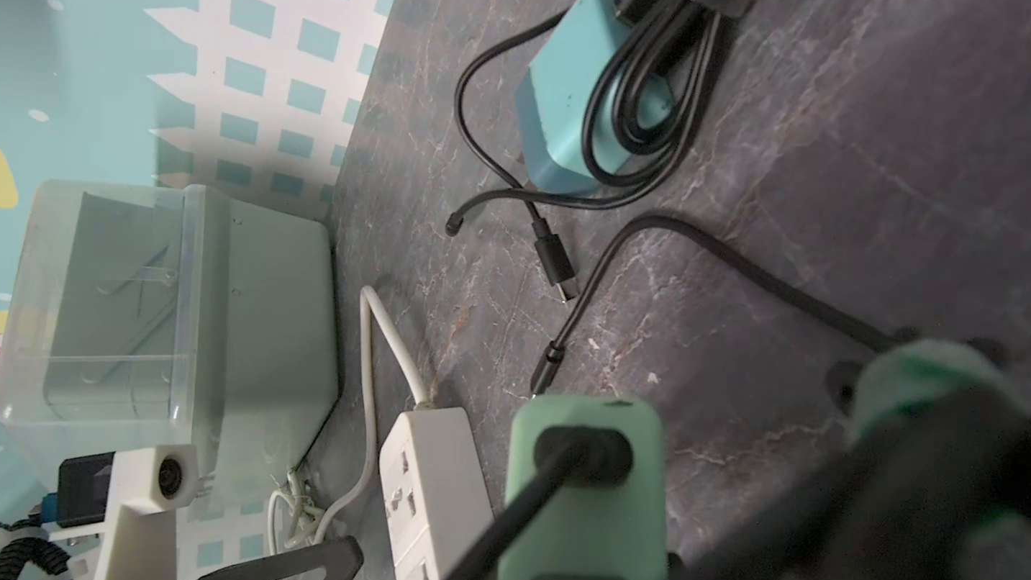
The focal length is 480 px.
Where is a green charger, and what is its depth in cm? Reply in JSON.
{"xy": [557, 563], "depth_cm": 7.8}
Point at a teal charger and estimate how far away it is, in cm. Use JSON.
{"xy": [591, 32], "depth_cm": 14.2}
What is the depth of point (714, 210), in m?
0.136
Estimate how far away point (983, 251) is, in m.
0.088
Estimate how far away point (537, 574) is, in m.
0.078
